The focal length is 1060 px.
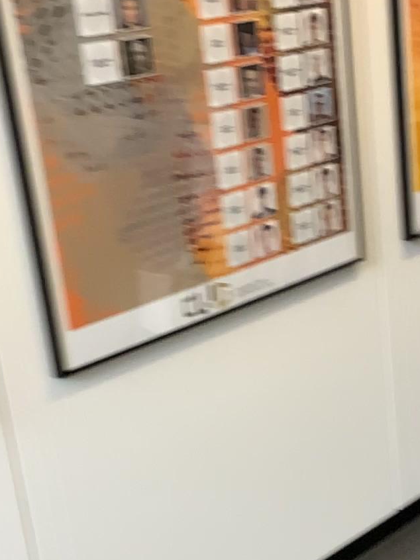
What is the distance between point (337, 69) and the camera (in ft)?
8.27

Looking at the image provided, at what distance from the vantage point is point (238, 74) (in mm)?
2299

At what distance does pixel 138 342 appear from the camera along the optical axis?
2241 mm

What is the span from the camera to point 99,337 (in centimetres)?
217

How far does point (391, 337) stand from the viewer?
9.31 ft

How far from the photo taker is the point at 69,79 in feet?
6.62

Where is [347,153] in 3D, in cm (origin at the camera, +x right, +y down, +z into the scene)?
(34, -31, 260)

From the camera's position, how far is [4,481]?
2.07 meters

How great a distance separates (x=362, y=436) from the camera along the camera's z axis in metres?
2.81

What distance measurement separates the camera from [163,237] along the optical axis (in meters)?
2.23

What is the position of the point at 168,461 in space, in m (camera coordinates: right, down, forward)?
(-0.09, 0.40, 2.35)
